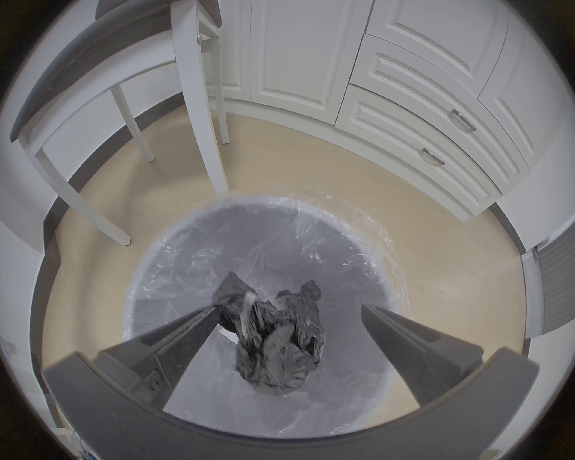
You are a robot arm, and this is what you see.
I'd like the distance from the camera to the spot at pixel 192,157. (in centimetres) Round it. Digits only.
50
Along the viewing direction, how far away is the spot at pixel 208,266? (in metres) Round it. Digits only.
0.15
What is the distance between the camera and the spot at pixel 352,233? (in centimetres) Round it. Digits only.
13
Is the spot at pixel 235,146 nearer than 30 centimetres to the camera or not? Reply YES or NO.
NO.
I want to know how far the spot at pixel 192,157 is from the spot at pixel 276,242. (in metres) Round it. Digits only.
0.56
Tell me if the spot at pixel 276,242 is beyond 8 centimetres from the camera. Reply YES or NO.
YES.
